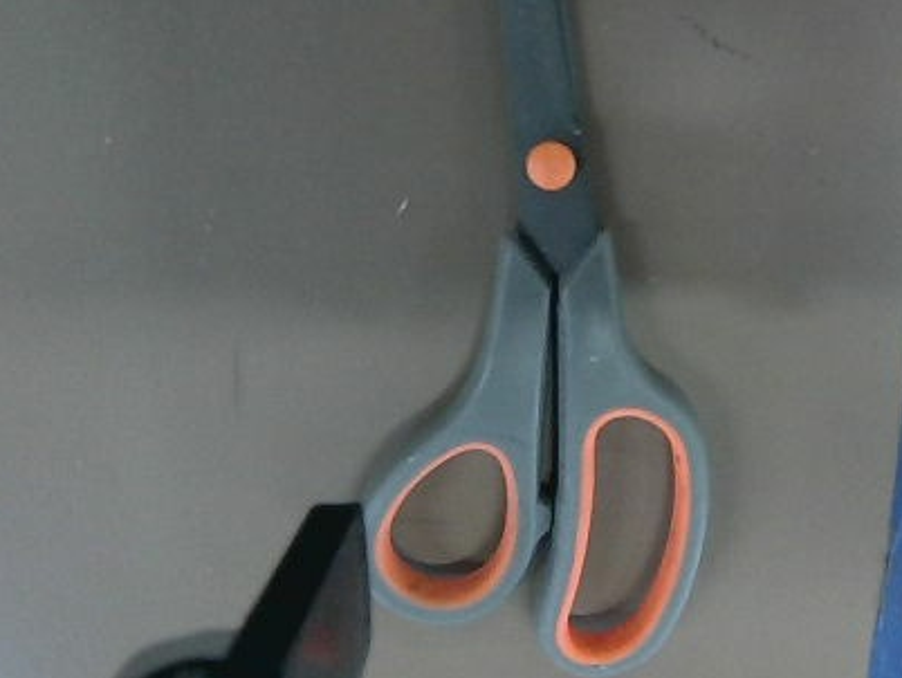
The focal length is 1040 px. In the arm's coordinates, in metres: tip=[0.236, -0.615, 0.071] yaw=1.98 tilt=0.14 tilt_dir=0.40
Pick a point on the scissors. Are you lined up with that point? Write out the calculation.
Scissors: at (557, 373)
Where the gripper would land: (654, 425)
Offset right in the picture ≈ -0.022 m
Offset up in the picture ≈ 0.010 m
Picture right, in the arm's axes = (cos(yaw), sin(yaw)) = (cos(1.98), sin(1.98)) = (-0.398, 0.917)
Picture up, in the arm's axes = (-sin(yaw), cos(yaw)) = (-0.917, -0.398)
Move = offset right × picture right + offset up × picture up = -0.022 × (-0.398, 0.917) + 0.010 × (-0.917, -0.398) = (0.000, -0.024) m
New position = tip + move = (0.236, -0.615) + (0.000, -0.024) = (0.236, -0.639) m
Distance to move = √(0.000² + (-0.024)²) = 0.024 m
Lined up (within 0.02 m)? 0.024 ≥ 0.02, so no
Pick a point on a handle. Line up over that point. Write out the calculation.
Handle: at (492, 418)
Where the gripper would land: (654, 425)
Offset right in the picture ≈ -0.035 m
Offset up in the picture ≈ 0.003 m
Picture right, in the arm's axes = (cos(yaw), sin(yaw)) = (cos(1.98), sin(1.98)) = (-0.398, 0.917)
Picture up, in the arm's axes = (-sin(yaw), cos(yaw)) = (-0.917, -0.398)
Move = offset right × picture right + offset up × picture up = -0.035 × (-0.398, 0.917) + 0.003 × (-0.917, -0.398) = (0.011, -0.033) m
New position = tip + move = (0.236, -0.615) + (0.011, -0.033) = (0.247, -0.648) m
Distance to move = √(0.011² + (-0.033)²) = 0.035 m
Already lined up (within 0.02 m)? 0.035 ≥ 0.02, so no
